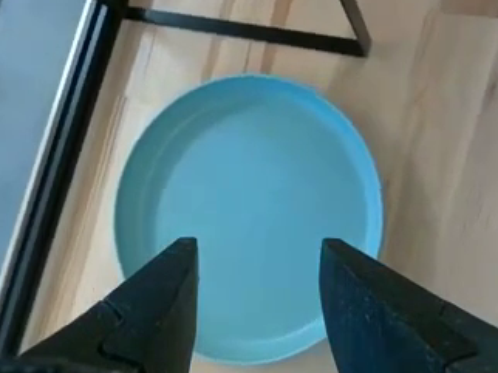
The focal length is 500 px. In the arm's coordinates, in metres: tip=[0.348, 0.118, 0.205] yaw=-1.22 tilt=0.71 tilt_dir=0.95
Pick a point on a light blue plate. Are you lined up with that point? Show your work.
Light blue plate: pixel (249, 177)
Going straight down, the gripper lands at: (397, 277)
Gap right in the picture ≈ -0.091 m
Gap up in the picture ≈ 0.068 m
Picture right, in the arm's axes = (cos(yaw), sin(yaw)) = (cos(-1.22), sin(-1.22)) = (0.344, -0.939)
Picture up, in the arm's axes = (-sin(yaw), cos(yaw)) = (0.939, 0.344)
Move = gap right × picture right + gap up × picture up = -0.091 × (0.344, -0.939) + 0.068 × (0.939, 0.344) = (0.033, 0.109) m
New position = tip + move = (0.348, 0.118) + (0.033, 0.109) = (0.381, 0.227) m
Length of the move = √(0.033² + 0.109²) = 0.114 m
Lined up (within 0.02 m)? 0.114 ≥ 0.02, so no
